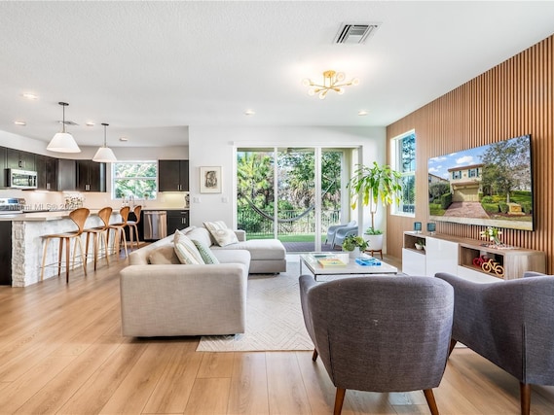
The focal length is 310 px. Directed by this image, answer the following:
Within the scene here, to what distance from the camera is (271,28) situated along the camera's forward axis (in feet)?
8.48

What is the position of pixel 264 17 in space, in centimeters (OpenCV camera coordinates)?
(-10, -148, 244)

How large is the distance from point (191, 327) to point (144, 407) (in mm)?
792

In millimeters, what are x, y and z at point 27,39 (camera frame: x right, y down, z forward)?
(-2179, -1471, 2648)

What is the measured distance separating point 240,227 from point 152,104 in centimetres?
275

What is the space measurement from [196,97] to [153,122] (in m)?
1.84

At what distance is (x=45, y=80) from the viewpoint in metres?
3.53

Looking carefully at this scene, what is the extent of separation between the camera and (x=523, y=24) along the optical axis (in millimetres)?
2664

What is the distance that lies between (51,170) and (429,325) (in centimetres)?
855

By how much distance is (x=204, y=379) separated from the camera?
193 cm

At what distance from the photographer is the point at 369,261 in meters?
3.34

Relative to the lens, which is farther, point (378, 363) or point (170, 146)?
point (170, 146)

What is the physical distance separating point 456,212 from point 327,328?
3.32 meters

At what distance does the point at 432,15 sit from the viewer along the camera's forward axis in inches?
97.3

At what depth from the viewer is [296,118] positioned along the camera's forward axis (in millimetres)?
5424

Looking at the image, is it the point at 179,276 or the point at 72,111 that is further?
the point at 72,111

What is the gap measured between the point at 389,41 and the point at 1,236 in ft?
16.8

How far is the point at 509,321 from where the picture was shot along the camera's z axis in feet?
5.32

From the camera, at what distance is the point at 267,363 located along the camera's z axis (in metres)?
2.16

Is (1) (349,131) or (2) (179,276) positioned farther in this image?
(1) (349,131)

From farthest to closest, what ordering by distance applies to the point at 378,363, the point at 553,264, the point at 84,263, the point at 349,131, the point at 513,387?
the point at 349,131, the point at 84,263, the point at 553,264, the point at 513,387, the point at 378,363

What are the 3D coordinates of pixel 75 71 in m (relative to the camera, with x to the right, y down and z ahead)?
(-2.19, -1.48, 3.31)

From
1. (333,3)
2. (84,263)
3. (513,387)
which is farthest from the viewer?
(84,263)
